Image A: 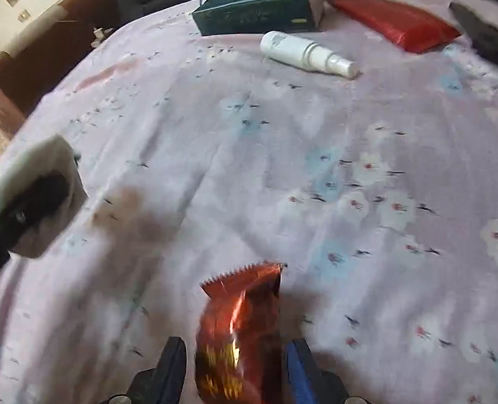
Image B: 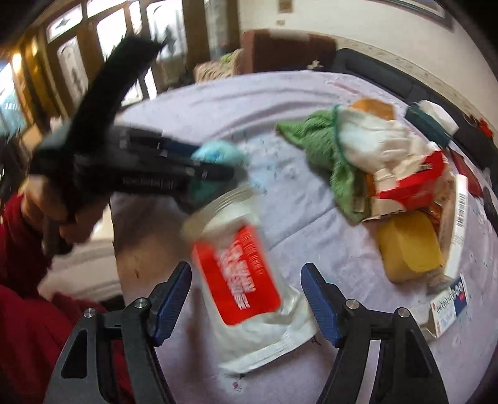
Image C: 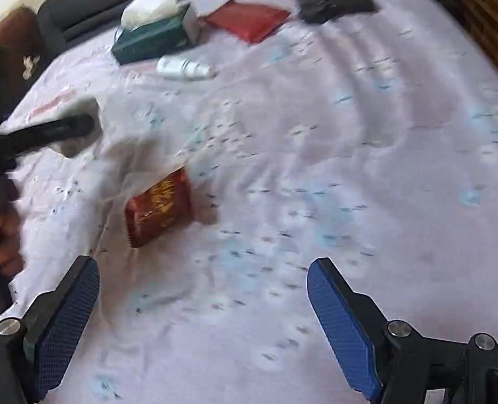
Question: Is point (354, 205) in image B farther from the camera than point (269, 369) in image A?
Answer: Yes.

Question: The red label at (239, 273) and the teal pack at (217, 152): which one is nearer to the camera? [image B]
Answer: The red label.

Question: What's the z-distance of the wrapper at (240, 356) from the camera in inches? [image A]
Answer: 3.4 inches.

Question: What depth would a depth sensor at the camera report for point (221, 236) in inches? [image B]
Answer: 4.2 inches.

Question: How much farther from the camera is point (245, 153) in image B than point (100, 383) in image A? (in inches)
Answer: 3.4 inches.

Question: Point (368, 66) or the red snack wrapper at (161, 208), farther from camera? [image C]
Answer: Point (368, 66).

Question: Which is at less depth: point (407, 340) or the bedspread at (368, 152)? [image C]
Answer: Point (407, 340).

